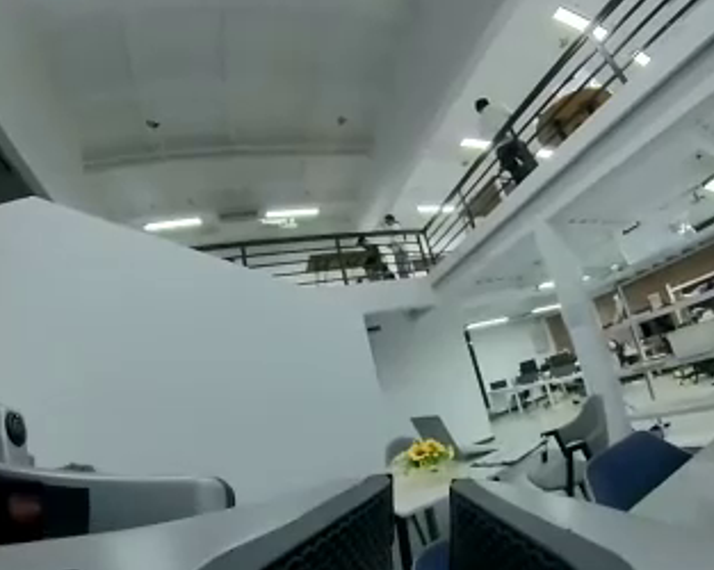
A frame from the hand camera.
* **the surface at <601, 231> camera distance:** 4.1 m.
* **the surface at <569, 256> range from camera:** 3.0 m.
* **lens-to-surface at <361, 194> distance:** 7.8 m.
